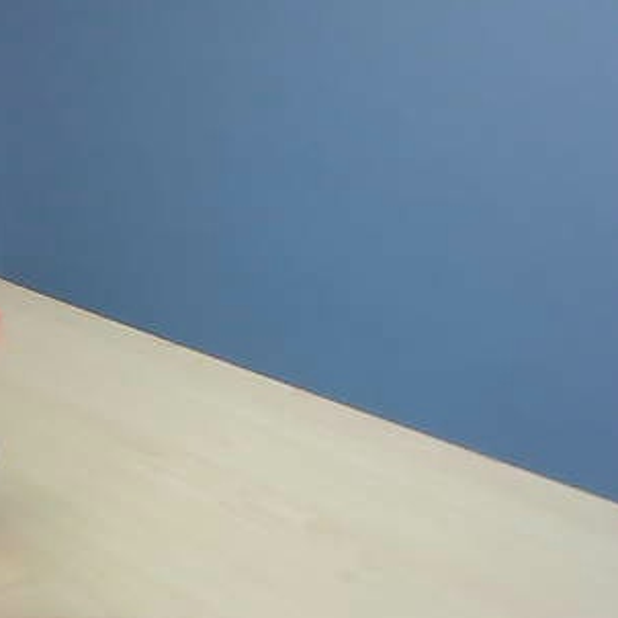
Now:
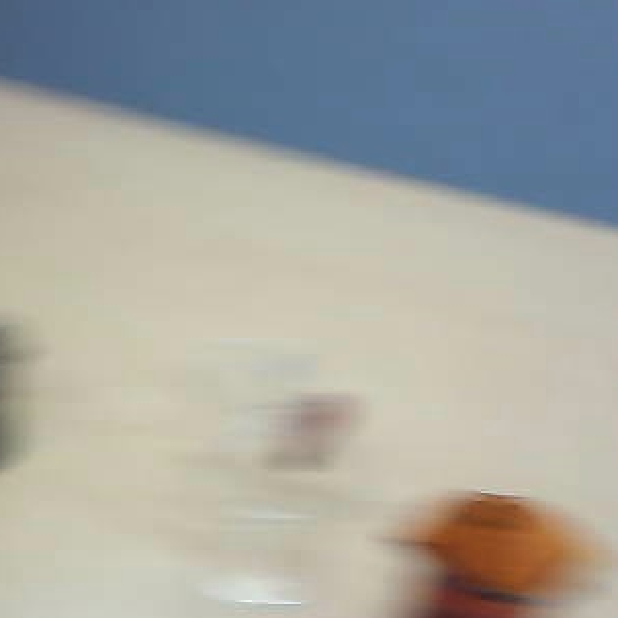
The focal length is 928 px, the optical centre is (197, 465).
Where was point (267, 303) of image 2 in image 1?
[383, 602]
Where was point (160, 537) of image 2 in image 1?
out of view
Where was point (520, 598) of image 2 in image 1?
out of view
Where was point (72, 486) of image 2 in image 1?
out of view
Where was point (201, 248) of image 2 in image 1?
[323, 531]
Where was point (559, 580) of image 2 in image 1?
out of view
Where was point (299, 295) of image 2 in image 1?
[415, 595]
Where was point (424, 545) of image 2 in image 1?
out of view
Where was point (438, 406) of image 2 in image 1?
out of view
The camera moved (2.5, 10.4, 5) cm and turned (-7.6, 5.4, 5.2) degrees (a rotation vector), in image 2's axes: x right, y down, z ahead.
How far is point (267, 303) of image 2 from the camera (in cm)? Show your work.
Same point in image 1: (383, 602)
Lens distortion: small
With the camera's turn undone = (383, 602) rotated by (7.6, -5.4, -5.2) degrees = (298, 464)
Shift in y = 464 - 303 = 161 px
Pixels from centre = 464 - 465 = -1 px
Depth = (focal length * move down - pixels from centre * move ahead) / shift = (928 * 10.4 - (-1) * 5) / 161 = (9651.2 - (-5)) / 161 = 9656.2 / 161 = 60.0 cm
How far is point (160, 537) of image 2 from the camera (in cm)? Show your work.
Same point in image 1: out of view, so can't triangulate
Estimated depth ≈ 42.8 cm
